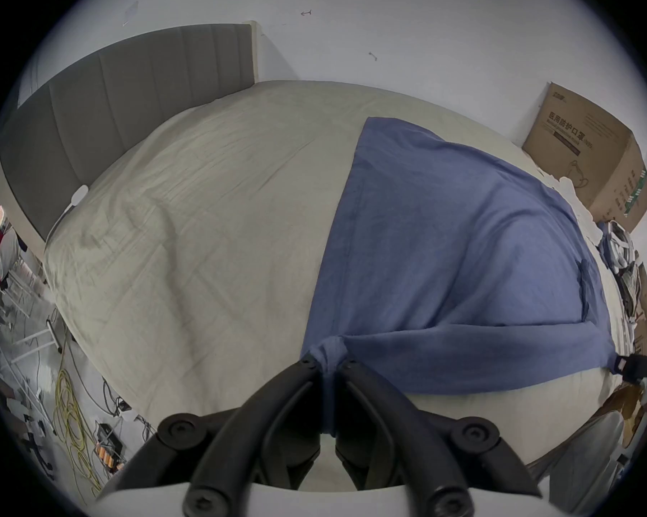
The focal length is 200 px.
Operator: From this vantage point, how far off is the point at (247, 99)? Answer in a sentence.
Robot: The point at (247, 99) is at a depth of 18.7 inches.
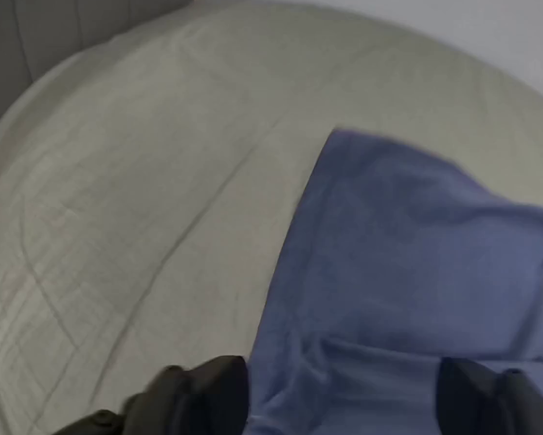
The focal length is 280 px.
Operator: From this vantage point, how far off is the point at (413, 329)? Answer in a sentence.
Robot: The point at (413, 329) is at a depth of 5.7 inches.
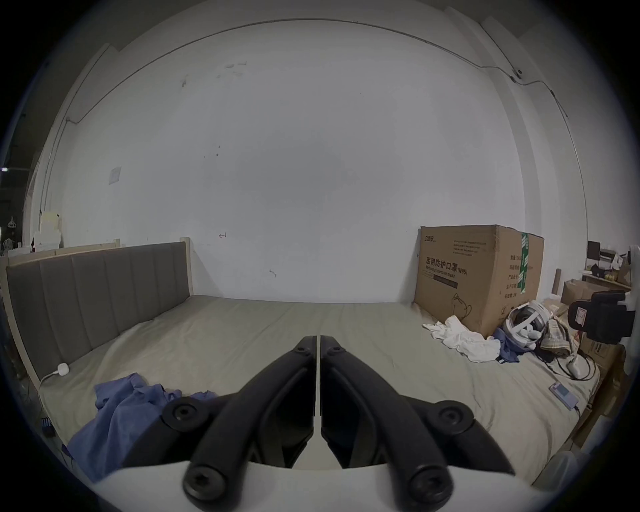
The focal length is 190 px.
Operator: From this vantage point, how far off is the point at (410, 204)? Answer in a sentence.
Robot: The point at (410, 204) is at a depth of 43.1 inches.
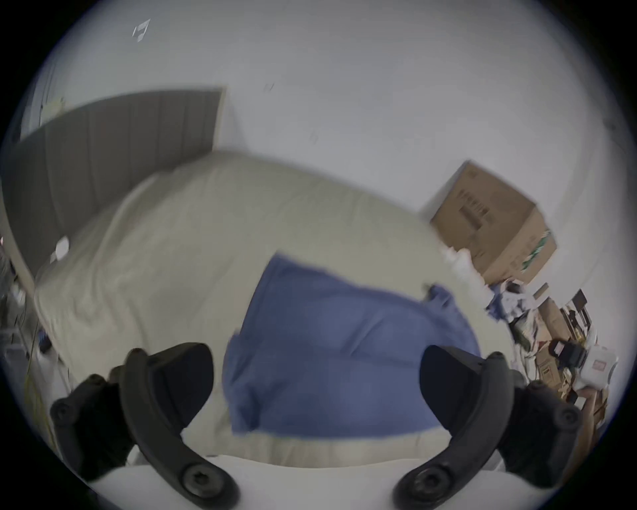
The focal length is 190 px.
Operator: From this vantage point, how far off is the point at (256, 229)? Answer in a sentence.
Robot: The point at (256, 229) is at a depth of 18.2 inches.
